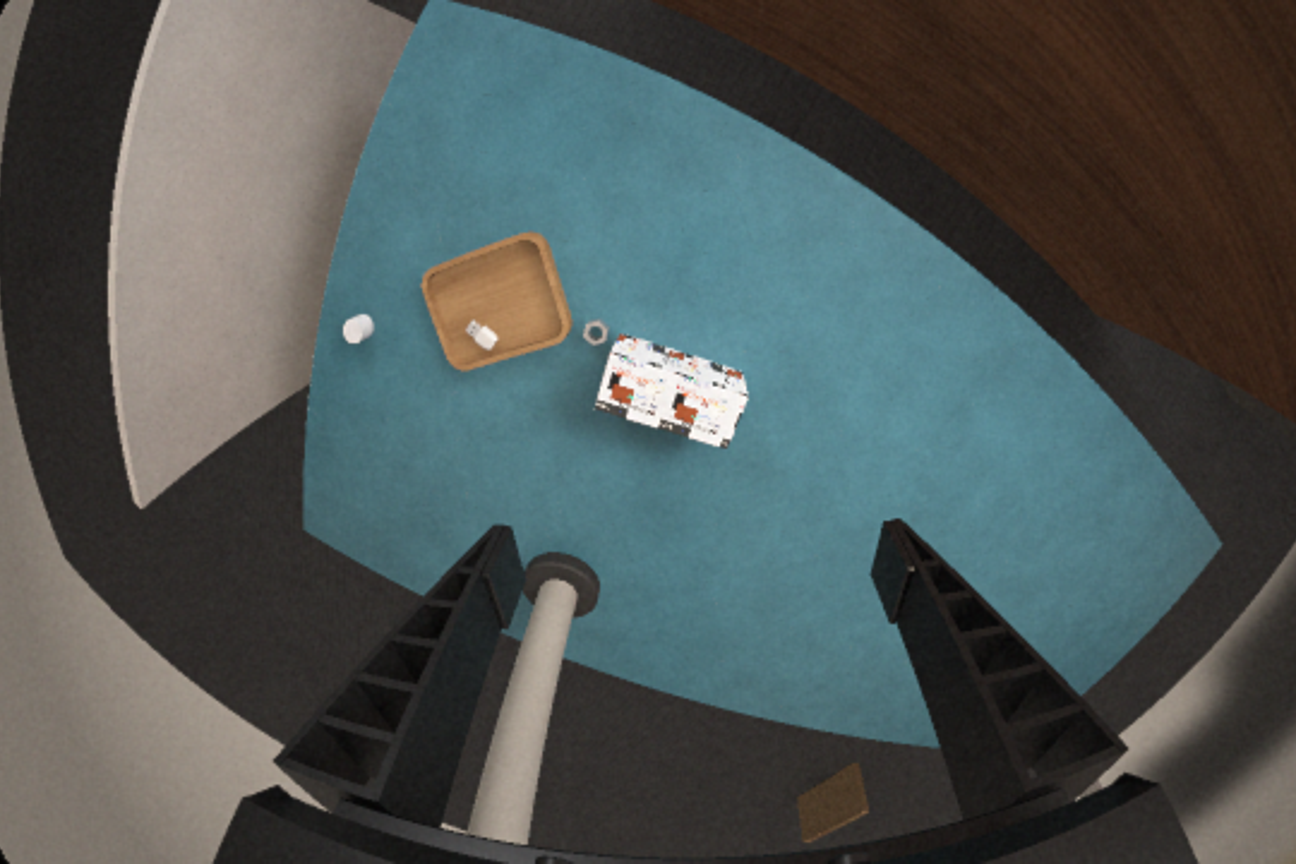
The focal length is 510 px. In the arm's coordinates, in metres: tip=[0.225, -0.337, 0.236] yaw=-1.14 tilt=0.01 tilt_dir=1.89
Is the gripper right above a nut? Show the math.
Nut: pixel (591, 337)
Where the gripper would land: (697, 294)
Gap right in the picture ≈ -0.092 m
Gap up in the picture ≈ -0.034 m
Picture right, in the arm's axes = (cos(yaw), sin(yaw)) = (cos(-1.14), sin(-1.14)) = (0.418, -0.909)
Picture up, in the arm's axes = (-sin(yaw), cos(yaw)) = (0.909, 0.418)
Move = gap right * picture right + gap up * picture up = -0.092 * (0.418, -0.909) + (-0.034) * (0.909, 0.418) = (-0.069, 0.069) m
New position = tip + move = (0.225, -0.337) + (-0.069, 0.069) = (0.156, -0.268) m
Length of the move = sqrt((-0.069)^2 + 0.069^2) = 0.098 m
Lined up (within 0.02 m)? 0.098 >= 0.02, so no
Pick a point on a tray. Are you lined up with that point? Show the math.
Tray: pixel (498, 301)
Where the gripper would land: (697, 294)
Gap right in the picture ≈ -0.174 m
Gap up in the picture ≈ 0.003 m
Picture right, in the arm's axes = (cos(yaw), sin(yaw)) = (cos(-1.14), sin(-1.14)) = (0.418, -0.909)
Picture up, in the arm's axes = (-sin(yaw), cos(yaw)) = (0.909, 0.418)
Move = gap right * picture right + gap up * picture up = -0.174 * (0.418, -0.909) + 0.003 * (0.909, 0.418) = (-0.070, 0.159) m
New position = tip + move = (0.225, -0.337) + (-0.070, 0.159) = (0.155, -0.178) m
Length of the move = sqrt((-0.070)^2 + 0.159^2) = 0.174 m
Lined up (within 0.02 m)? 0.174 >= 0.02, so no
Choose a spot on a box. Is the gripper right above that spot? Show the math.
Box: pixel (673, 392)
Where the gripper would land: (697, 294)
Gap right in the picture ≈ -0.020 m
Gap up in the picture ≈ -0.065 m
Picture right, in the arm's axes = (cos(yaw), sin(yaw)) = (cos(-1.14), sin(-1.14)) = (0.418, -0.909)
Picture up, in the arm's axes = (-sin(yaw), cos(yaw)) = (0.909, 0.418)
Move = gap right * picture right + gap up * picture up = -0.020 * (0.418, -0.909) + (-0.065) * (0.909, 0.418) = (-0.067, -0.009) m
New position = tip + move = (0.225, -0.337) + (-0.067, -0.009) = (0.158, -0.346) m
Length of the move = sqrt((-0.067)^2 + (-0.009)^2) = 0.068 m
Lined up (within 0.02 m)? 0.068 >= 0.02, so no
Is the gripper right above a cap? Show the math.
Cap: pixel (358, 330)
Where the gripper would land: (697, 294)
Gap right in the picture ≈ -0.319 m
Gap up in the picture ≈ -0.006 m
Picture right, in the arm's axes = (cos(yaw), sin(yaw)) = (cos(-1.14), sin(-1.14)) = (0.418, -0.909)
Picture up, in the arm's axes = (-sin(yaw), cos(yaw)) = (0.909, 0.418)
Move = gap right * picture right + gap up * picture up = -0.319 * (0.418, -0.909) + (-0.006) * (0.909, 0.418) = (-0.139, 0.287) m
New position = tip + move = (0.225, -0.337) + (-0.139, 0.287) = (0.086, -0.050) m
Length of the move = sqrt((-0.139)^2 + 0.287^2) = 0.319 m
Lined up (within 0.02 m)? 0.319 >= 0.02, so no
